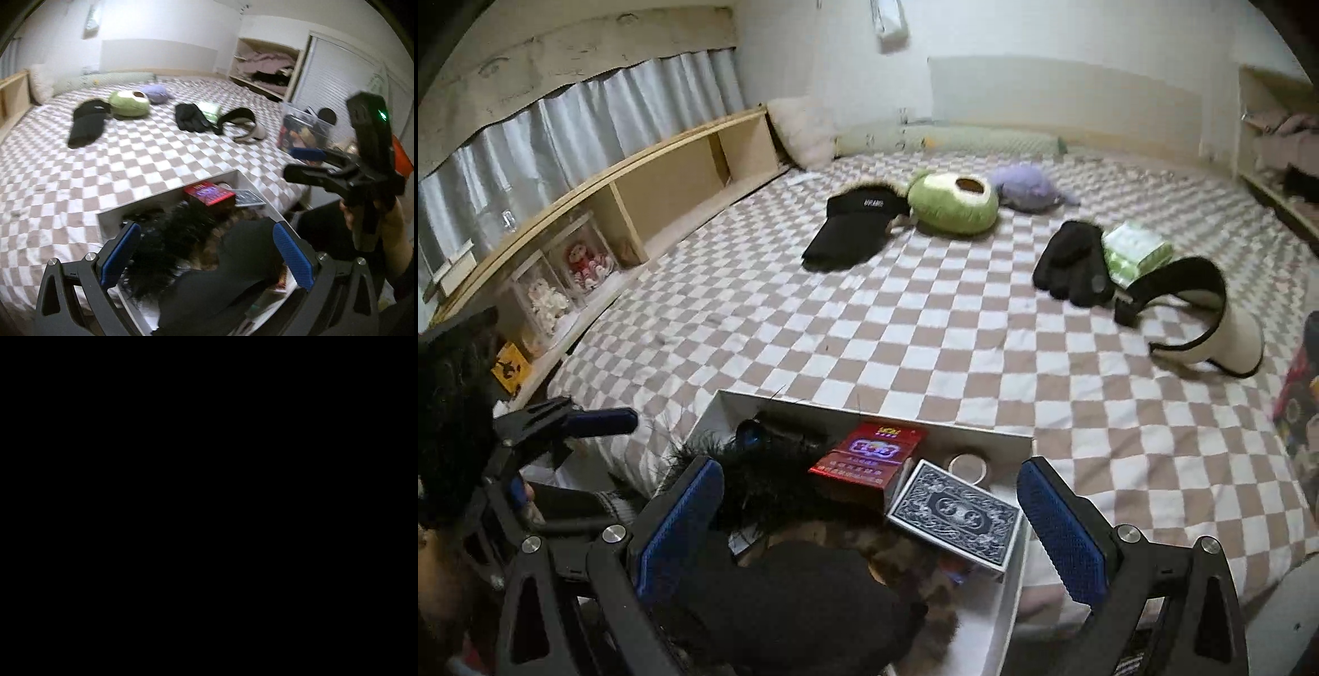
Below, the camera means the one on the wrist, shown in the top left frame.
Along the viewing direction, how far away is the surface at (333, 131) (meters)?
0.431
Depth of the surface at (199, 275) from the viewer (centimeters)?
16.9
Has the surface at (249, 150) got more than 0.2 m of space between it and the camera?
Yes
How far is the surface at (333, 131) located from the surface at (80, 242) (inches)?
31.0
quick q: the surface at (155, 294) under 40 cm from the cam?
Yes
